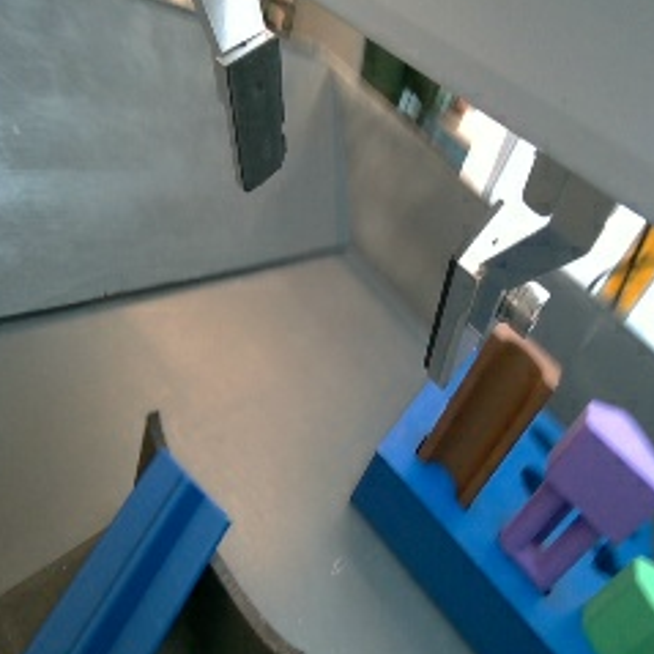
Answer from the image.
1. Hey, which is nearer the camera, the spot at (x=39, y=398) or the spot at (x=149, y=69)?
It looks like the spot at (x=39, y=398) is nearer.
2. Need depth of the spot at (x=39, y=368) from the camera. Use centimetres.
29.8 cm.
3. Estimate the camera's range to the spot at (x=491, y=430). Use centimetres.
The camera is 30.9 cm from the spot at (x=491, y=430).
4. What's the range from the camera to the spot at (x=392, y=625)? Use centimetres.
It's 29.7 cm away.
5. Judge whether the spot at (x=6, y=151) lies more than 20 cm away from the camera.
yes
